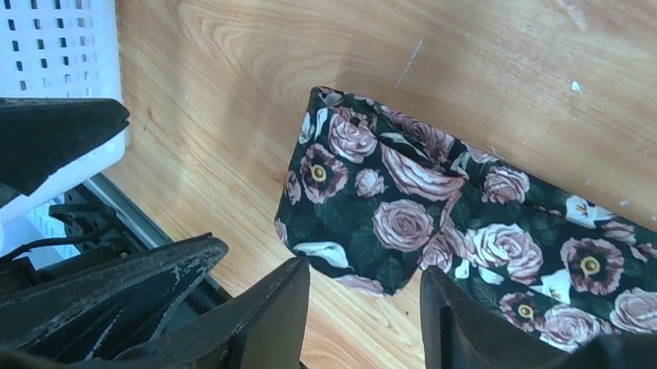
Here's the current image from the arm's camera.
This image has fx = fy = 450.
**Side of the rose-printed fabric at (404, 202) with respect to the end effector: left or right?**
right

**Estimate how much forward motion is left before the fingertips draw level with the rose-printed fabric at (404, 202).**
0.030 metres

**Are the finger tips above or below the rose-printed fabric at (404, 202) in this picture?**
below

